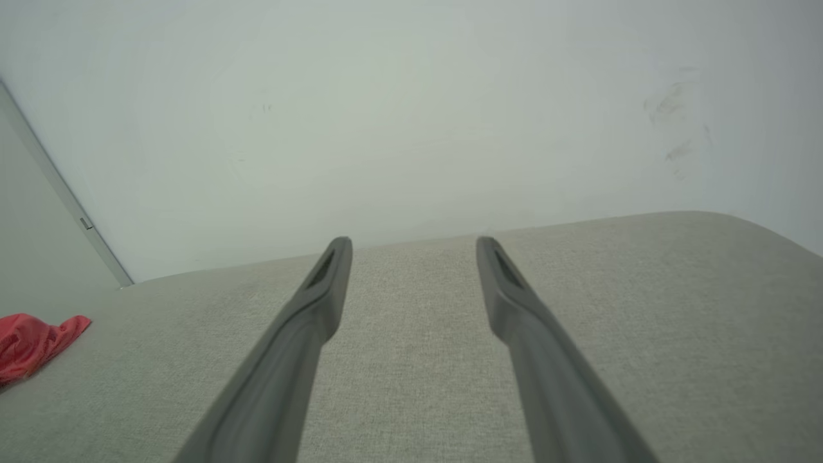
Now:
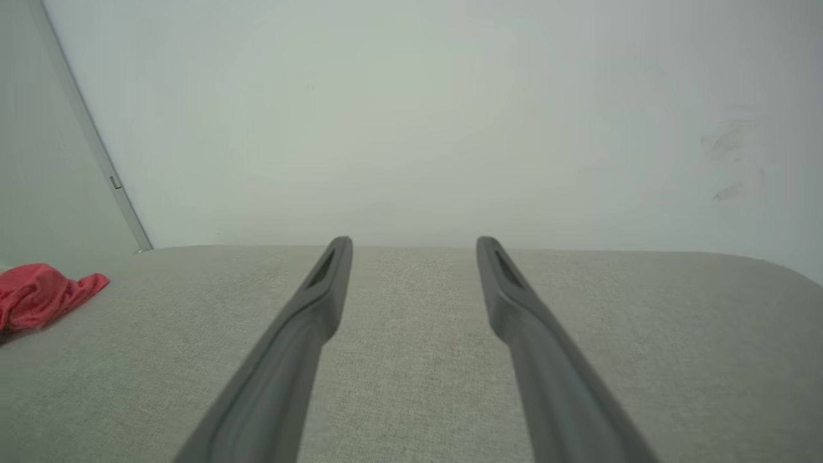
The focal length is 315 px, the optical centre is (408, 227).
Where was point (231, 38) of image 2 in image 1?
[181, 64]
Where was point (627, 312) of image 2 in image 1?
[583, 278]
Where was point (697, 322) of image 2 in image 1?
[647, 278]
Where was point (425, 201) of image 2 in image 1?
[395, 199]
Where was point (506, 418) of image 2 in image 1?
[473, 390]
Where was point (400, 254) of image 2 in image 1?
[373, 254]
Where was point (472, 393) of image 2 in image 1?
[442, 373]
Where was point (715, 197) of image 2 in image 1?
[666, 158]
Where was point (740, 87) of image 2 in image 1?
[673, 50]
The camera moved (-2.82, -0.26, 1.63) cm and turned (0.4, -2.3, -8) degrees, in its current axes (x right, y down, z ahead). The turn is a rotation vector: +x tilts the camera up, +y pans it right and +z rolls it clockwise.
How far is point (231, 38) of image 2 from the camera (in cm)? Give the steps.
Same point in image 1: (181, 64)
Lens distortion: small
Corrected for the turn = (181, 64) rotated by (-0.4, 2.3, 8) degrees = (224, 43)
Shift in x = 224 - 231 = -7 px, too small to triangulate
Estimated depth ≈ 62.7 cm
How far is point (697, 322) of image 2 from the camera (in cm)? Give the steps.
Same point in image 1: (647, 278)
Lens distortion: too large to triangulate
Estimated depth ≈ 28.4 cm
